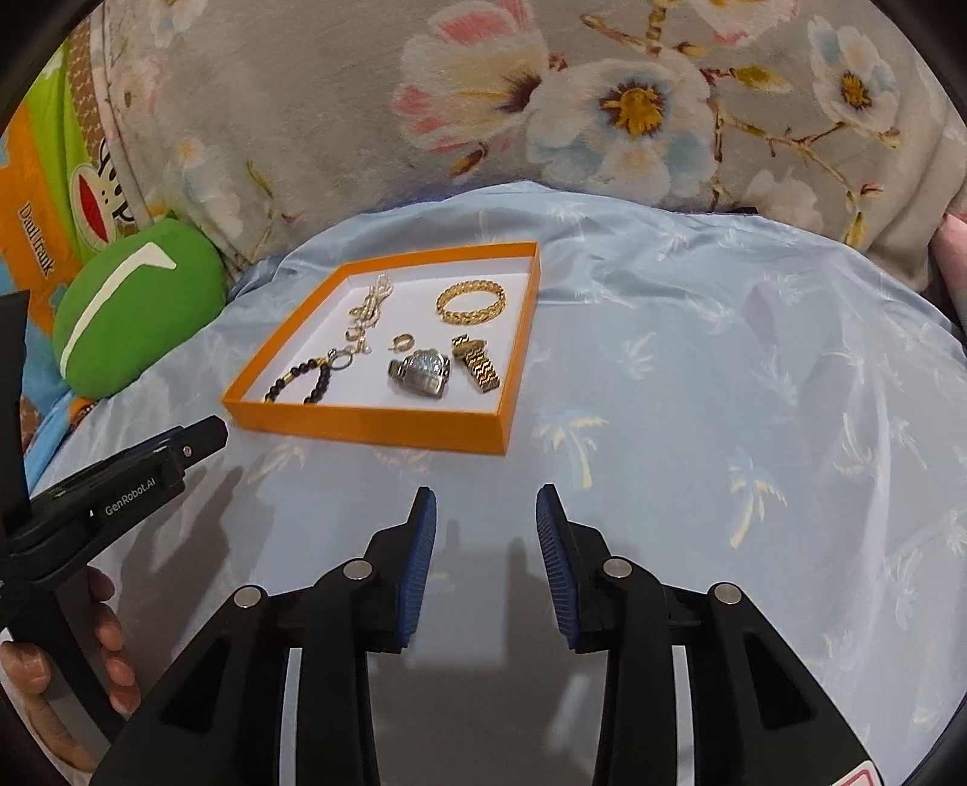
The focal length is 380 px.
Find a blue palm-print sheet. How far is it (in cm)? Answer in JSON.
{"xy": [724, 393], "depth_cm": 19.4}
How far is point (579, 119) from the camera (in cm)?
29.9
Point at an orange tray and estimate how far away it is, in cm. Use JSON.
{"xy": [363, 425], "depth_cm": 19.8}
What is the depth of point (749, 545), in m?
0.126
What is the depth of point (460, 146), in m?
0.344
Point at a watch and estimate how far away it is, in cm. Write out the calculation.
Position in the image: (426, 372)
Endpoints: (412, 392), (426, 349)
Span in the image = √((426 − 412)² + (392 − 349)²) = 45 px
Actual span ≈ 2.9 cm
Distance = focal length × actual span / span in the image = 380 × 2.9 / 45 = 24.5 cm
